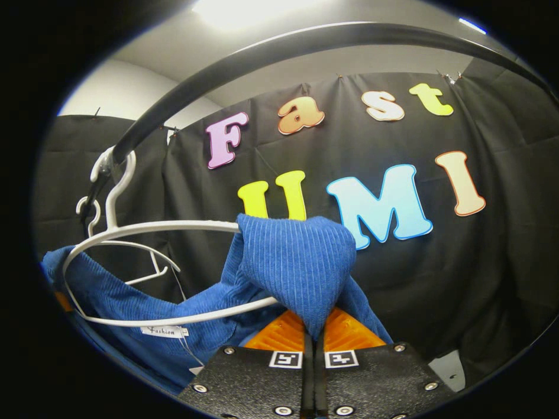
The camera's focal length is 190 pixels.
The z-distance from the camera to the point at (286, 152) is 79 centimeters.
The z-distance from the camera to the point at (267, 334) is 9 centimeters.
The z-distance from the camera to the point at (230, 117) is 95 centimeters.
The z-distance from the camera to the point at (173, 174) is 101 centimeters.
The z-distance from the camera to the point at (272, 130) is 84 centimeters.
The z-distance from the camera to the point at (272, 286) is 10 centimeters.
